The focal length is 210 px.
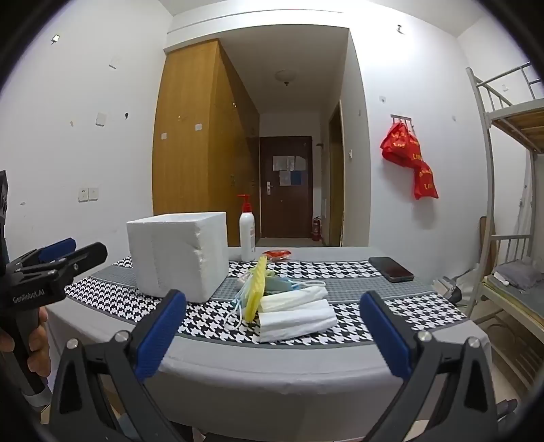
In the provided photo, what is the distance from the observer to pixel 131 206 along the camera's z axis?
54.59 inches

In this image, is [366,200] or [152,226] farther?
[366,200]

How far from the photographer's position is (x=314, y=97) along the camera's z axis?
2917 mm

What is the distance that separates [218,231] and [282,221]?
369.8 centimetres

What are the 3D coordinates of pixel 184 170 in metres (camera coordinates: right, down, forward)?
(-0.743, -0.511, 1.591)

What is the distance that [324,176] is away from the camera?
3527 millimetres

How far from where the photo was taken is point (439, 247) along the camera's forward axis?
4.500ft

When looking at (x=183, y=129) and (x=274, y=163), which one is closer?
(x=183, y=129)

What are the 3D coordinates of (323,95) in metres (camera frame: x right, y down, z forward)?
(0.828, -2.201, 2.764)

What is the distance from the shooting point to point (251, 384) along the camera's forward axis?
7.56 inches

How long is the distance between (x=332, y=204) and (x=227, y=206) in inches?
61.18

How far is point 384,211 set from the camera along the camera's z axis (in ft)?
4.555

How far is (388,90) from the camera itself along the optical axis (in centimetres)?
119.3

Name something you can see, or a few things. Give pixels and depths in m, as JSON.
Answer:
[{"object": "houndstooth-covered bench", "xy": [272, 367], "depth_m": 0.217}]

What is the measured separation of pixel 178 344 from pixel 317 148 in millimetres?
4094

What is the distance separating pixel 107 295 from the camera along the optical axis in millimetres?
350

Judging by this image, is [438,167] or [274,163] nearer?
[438,167]

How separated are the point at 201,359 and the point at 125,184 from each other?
158.3 centimetres
